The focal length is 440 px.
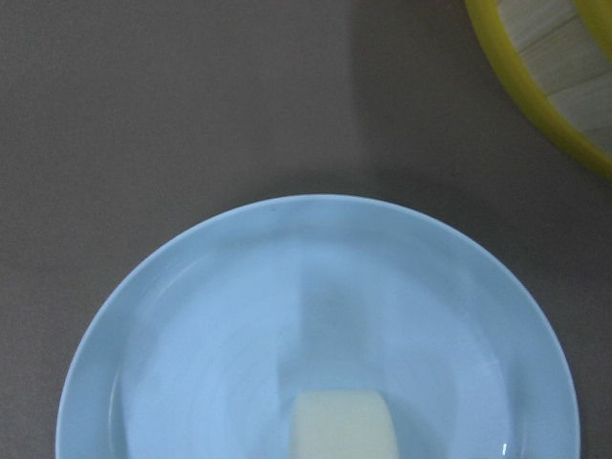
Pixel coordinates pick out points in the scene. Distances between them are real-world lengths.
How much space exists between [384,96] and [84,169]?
0.411 ft

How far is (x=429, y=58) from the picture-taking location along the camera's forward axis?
0.176 m

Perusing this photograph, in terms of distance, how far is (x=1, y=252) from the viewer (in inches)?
7.26

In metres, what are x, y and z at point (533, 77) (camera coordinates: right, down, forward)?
(0.084, -0.057, 0.164)

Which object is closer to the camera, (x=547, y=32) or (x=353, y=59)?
(x=547, y=32)

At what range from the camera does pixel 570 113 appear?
0.161m

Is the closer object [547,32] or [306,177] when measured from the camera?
[547,32]

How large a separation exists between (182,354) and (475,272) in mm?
116

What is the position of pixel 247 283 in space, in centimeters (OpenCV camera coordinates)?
(-2.3, 2.0, 17.1)

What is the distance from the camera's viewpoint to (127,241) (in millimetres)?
184

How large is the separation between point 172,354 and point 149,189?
67 millimetres

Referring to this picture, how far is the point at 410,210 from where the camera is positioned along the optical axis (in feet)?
0.530

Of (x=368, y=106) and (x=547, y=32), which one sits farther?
(x=368, y=106)

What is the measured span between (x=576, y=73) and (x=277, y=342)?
14.2 cm

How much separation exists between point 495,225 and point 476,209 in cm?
1.0

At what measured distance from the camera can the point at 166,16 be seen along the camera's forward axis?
0.582ft

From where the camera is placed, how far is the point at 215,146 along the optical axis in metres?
0.180

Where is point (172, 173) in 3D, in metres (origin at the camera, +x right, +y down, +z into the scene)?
(-0.055, -0.024, 0.182)

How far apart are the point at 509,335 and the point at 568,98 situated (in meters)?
0.089

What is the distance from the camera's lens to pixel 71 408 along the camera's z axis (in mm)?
159

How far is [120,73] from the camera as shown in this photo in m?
0.179
